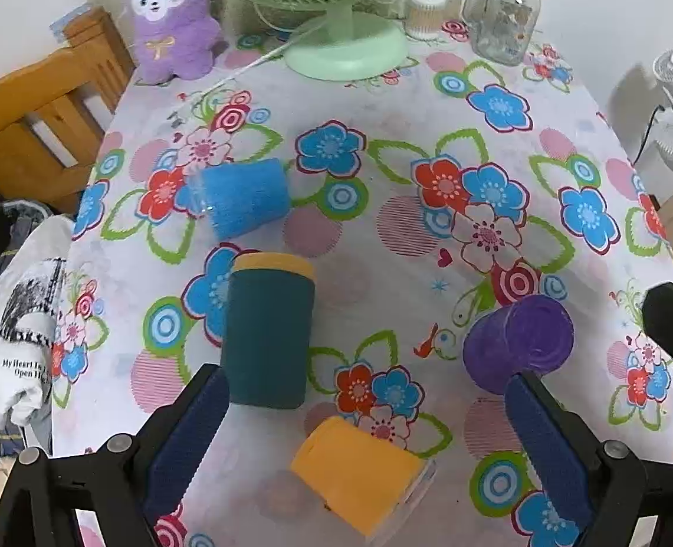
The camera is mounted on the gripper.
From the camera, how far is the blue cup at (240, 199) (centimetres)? 29
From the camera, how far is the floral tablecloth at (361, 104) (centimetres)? 40
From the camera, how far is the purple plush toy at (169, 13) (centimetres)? 35
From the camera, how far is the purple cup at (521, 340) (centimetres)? 20
